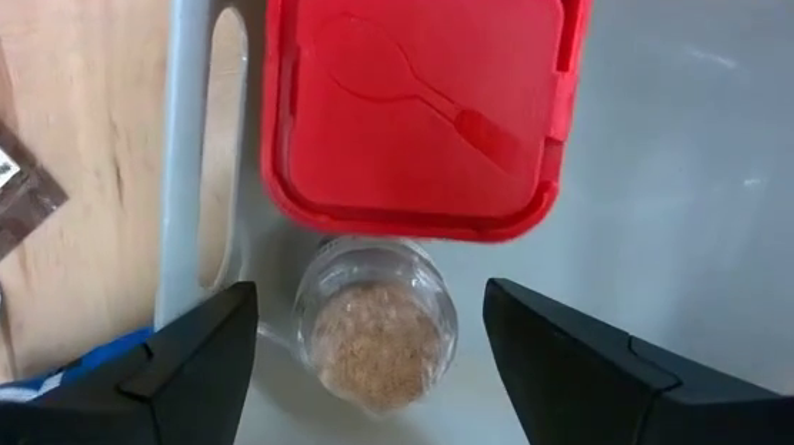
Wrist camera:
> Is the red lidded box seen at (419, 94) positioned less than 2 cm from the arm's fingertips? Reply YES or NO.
NO.
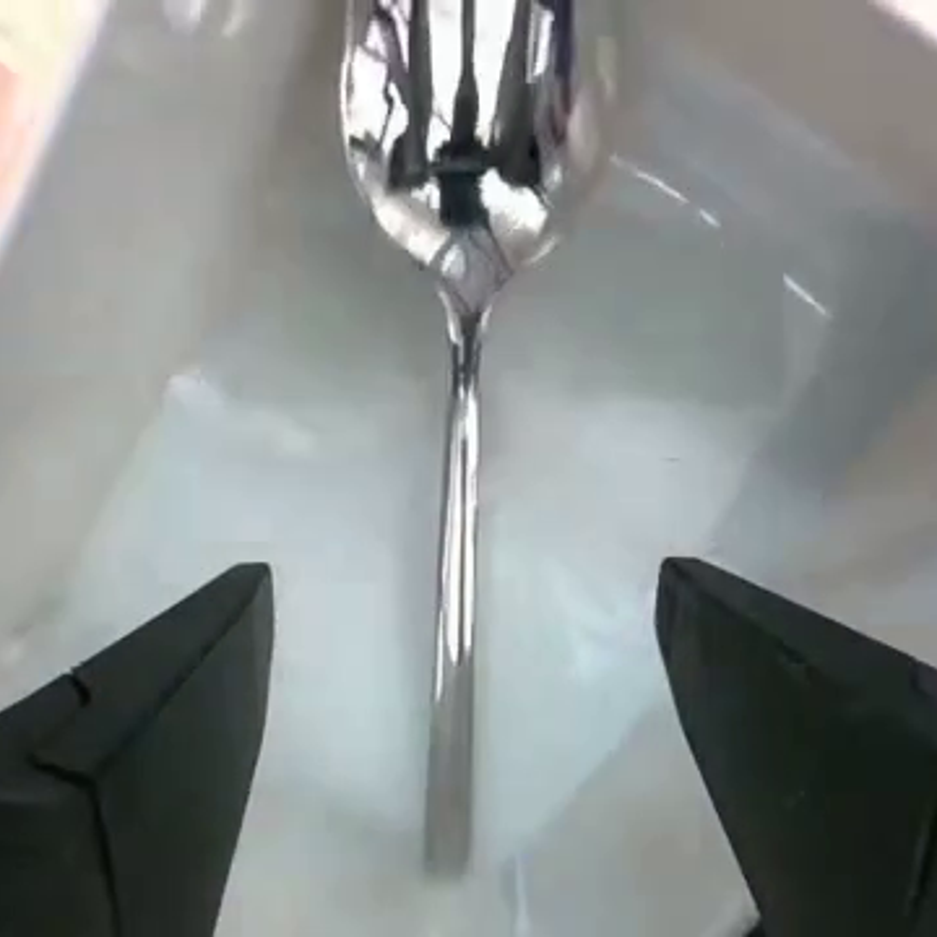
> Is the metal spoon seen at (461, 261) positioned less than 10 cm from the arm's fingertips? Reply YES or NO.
YES.
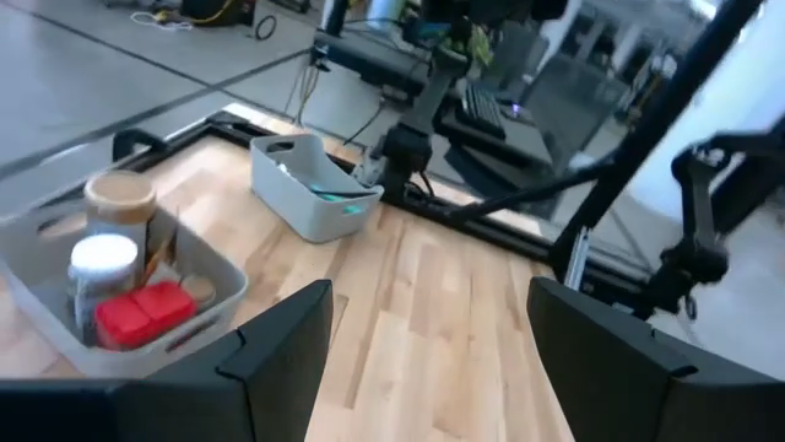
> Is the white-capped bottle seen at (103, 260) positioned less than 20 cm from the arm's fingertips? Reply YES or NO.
NO.
